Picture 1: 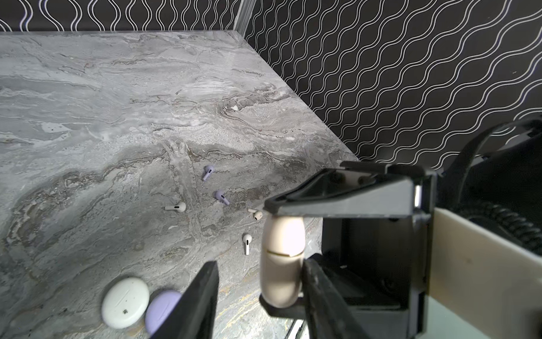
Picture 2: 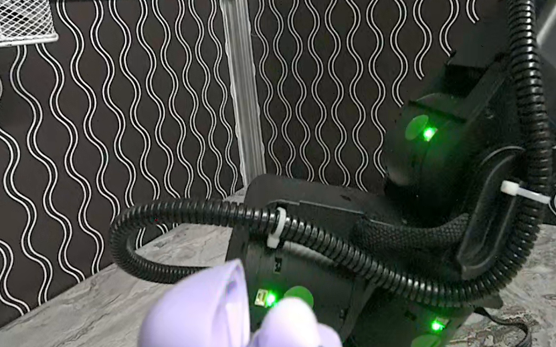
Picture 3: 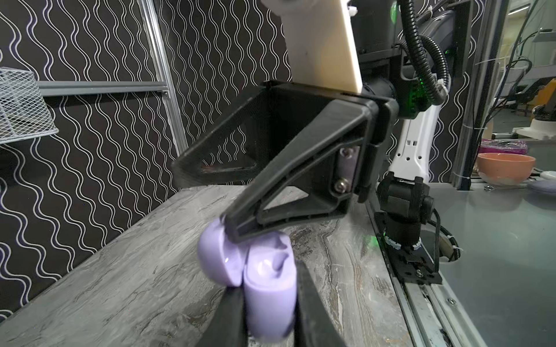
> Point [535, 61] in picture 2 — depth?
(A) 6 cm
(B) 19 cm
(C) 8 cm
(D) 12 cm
(B)
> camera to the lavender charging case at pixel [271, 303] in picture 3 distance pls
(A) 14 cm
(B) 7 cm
(B)
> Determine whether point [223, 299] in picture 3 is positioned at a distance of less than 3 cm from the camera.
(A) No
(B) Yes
(A)
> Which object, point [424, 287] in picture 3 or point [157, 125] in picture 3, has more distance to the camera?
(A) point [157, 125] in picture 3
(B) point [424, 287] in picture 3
(A)
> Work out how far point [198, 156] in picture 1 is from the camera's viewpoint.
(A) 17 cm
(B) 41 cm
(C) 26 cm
(B)
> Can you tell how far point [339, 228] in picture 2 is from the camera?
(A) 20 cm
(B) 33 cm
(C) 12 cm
(A)
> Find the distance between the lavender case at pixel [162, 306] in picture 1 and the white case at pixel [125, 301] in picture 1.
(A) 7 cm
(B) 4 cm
(B)
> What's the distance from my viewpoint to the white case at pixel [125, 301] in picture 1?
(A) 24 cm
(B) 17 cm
(A)
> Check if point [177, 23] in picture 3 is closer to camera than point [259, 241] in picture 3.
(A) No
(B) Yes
(A)
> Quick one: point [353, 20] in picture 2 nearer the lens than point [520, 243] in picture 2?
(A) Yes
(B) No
(B)
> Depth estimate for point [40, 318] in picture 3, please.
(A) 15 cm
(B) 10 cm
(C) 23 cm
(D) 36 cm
(D)
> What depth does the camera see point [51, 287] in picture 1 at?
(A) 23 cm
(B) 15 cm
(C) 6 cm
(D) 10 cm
(A)
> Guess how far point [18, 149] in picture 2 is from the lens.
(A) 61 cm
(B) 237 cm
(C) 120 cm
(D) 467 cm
(A)
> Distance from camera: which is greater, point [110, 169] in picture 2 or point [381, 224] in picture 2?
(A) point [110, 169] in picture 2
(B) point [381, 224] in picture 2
(A)
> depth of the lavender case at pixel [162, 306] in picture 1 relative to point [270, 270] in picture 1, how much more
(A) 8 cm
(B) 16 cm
(B)
